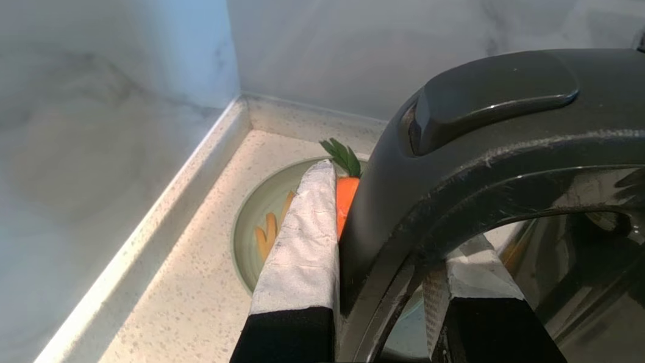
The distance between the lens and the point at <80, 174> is 28 cm.
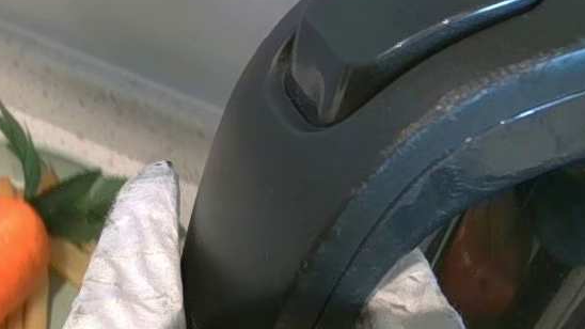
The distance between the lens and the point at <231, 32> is 33 cm.
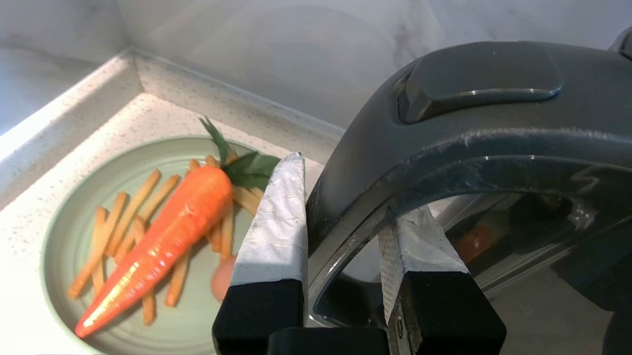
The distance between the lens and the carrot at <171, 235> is 25 cm.
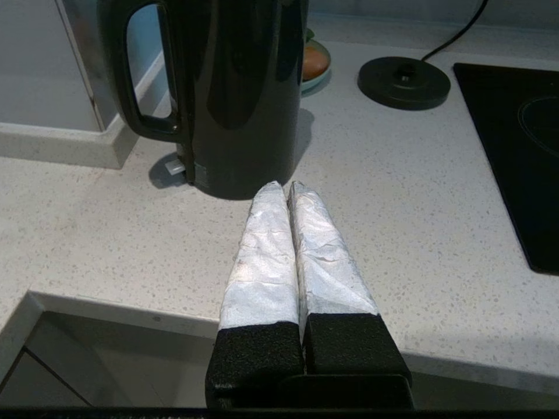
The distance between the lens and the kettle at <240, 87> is 32 cm.
